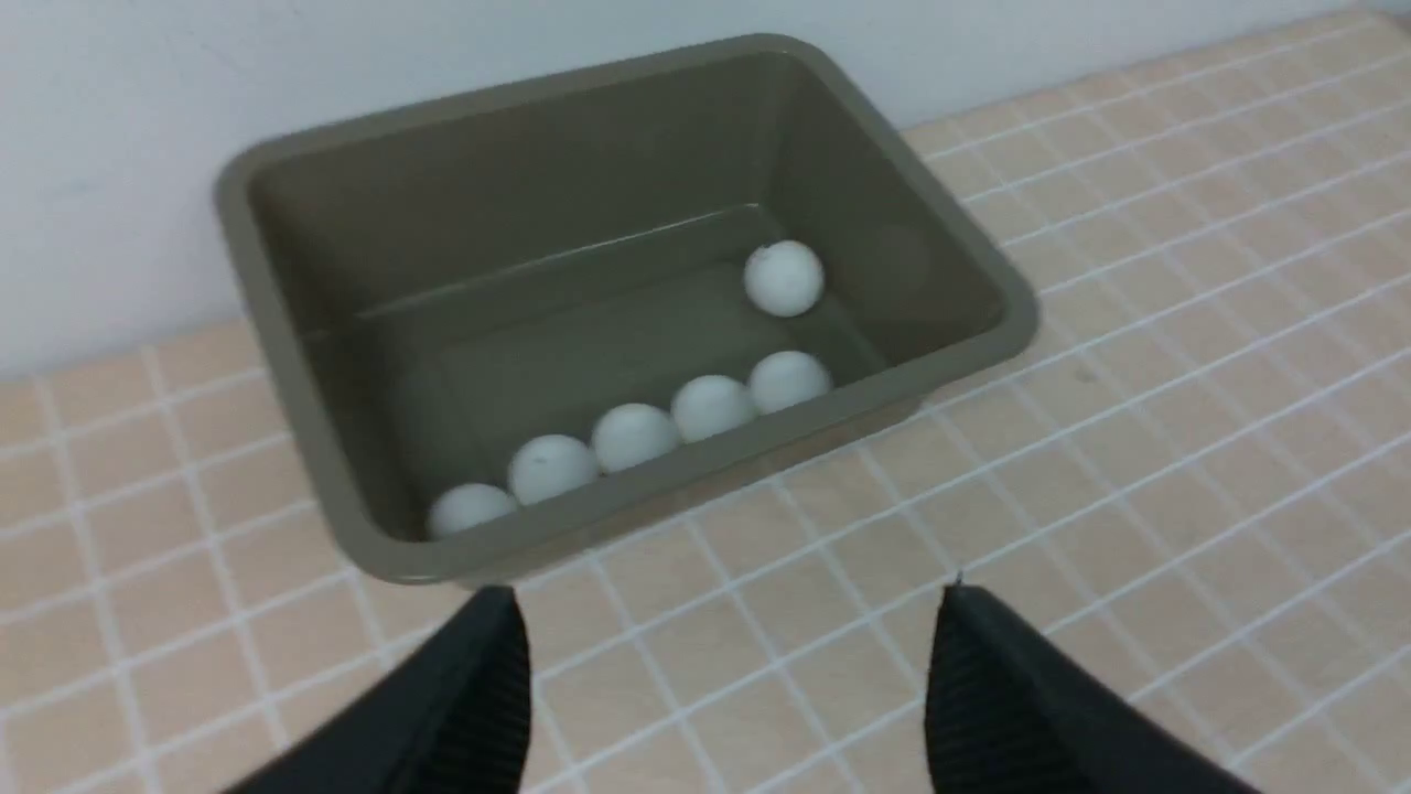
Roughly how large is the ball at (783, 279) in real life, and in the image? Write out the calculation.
Actual size ≈ 4.2 cm
Edge pixels: (745, 289), (822, 270)
Size in the image = √((822 − 745)² + (289 − 270)²) = 79 px
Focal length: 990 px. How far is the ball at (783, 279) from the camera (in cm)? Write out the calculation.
Distance = focal length × actual size / size in the image = 990 × 4.2 / 79 = 52.6 cm
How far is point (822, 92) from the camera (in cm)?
51.0
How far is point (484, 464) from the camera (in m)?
0.48
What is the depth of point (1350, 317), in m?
0.57
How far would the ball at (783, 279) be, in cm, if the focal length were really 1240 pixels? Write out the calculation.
Distance = focal length × actual size / size in the image = 1240 × 4.2 / 79 = 65.9 cm
